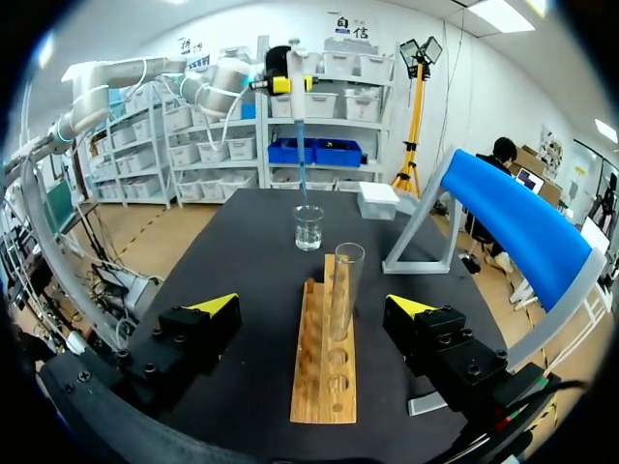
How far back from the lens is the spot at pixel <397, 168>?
2244 mm
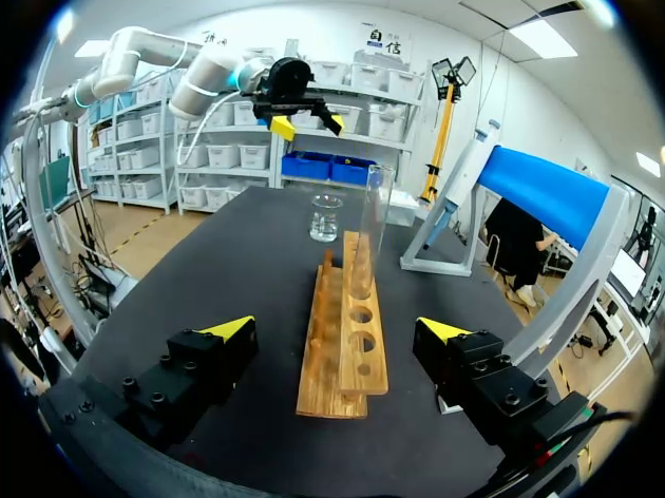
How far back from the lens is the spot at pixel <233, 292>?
307 mm
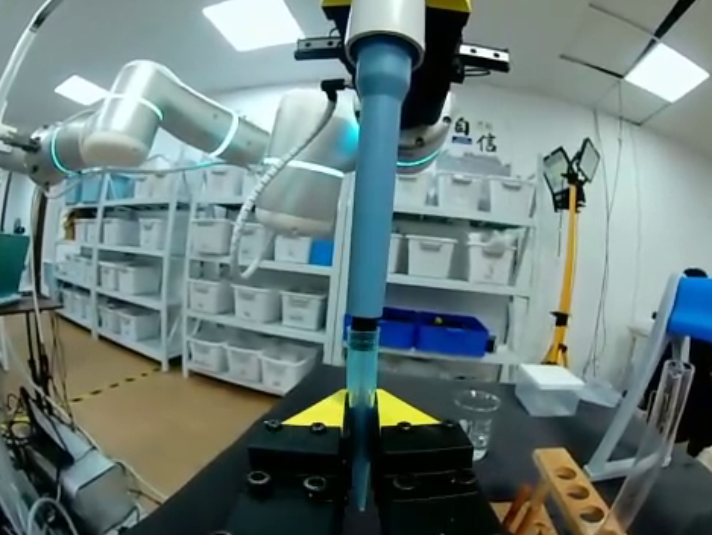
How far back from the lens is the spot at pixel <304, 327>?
2028 mm
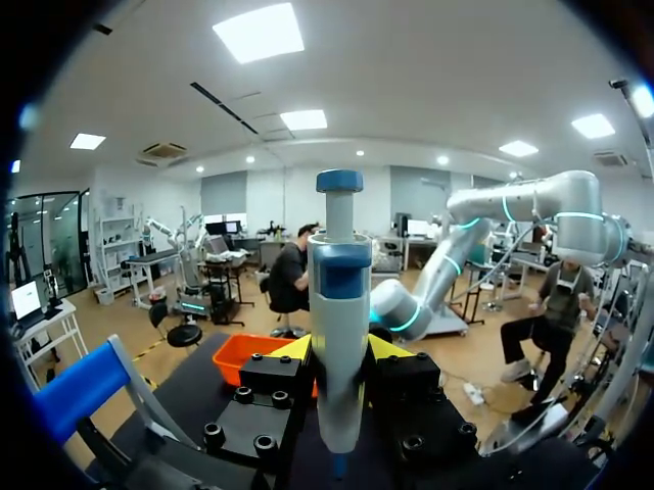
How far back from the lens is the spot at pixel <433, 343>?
1904 mm
